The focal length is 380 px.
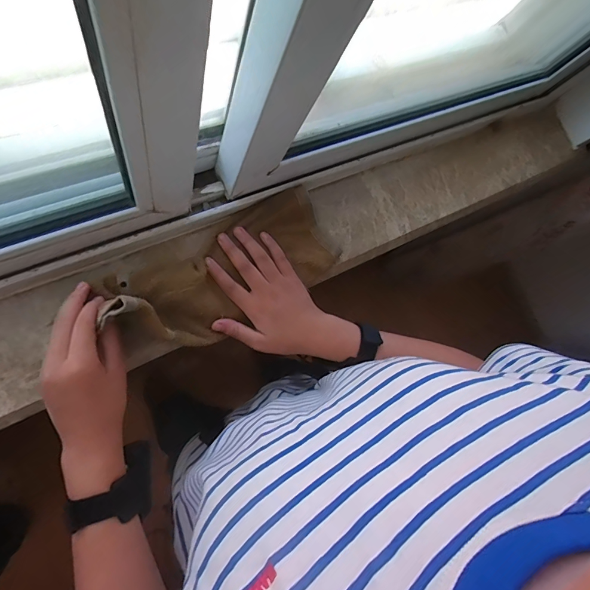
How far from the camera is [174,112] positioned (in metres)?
0.25

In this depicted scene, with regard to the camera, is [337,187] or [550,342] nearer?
[337,187]

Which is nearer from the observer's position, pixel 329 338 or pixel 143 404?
pixel 329 338

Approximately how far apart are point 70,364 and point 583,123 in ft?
4.06

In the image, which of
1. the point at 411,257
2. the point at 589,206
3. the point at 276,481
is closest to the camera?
the point at 276,481

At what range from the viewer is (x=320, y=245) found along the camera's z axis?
19.28 inches

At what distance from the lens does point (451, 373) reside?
0.28 meters

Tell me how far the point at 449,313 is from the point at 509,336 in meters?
0.26

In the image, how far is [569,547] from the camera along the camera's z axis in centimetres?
14.5

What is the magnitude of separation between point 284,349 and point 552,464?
28.7 cm

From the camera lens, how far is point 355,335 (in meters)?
0.45

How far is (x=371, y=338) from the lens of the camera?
17.46 inches

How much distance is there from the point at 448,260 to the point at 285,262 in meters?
1.15

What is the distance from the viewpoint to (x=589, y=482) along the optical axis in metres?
0.18

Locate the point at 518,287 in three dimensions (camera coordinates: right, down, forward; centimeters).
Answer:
(84.8, -2.8, 144.5)

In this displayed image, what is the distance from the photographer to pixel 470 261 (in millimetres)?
1381

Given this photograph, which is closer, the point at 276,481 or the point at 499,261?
the point at 276,481

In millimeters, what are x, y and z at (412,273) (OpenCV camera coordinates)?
(510, -92, 1647)

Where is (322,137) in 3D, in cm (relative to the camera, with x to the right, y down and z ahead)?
(3.3, -19.2, 46.5)

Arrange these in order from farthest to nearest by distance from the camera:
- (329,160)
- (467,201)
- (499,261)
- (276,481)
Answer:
(499,261)
(467,201)
(329,160)
(276,481)

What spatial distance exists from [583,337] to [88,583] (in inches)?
66.51

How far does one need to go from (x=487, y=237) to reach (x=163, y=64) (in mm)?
1205

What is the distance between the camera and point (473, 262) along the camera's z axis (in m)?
1.38
